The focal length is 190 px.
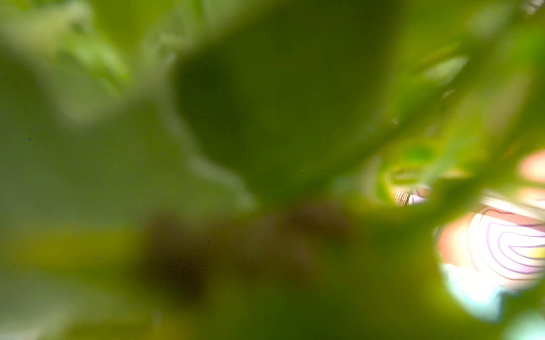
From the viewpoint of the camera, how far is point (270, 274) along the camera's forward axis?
0.083 meters

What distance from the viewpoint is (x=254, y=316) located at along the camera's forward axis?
6.3 cm

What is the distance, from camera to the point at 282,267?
0.288 ft

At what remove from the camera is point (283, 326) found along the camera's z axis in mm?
60
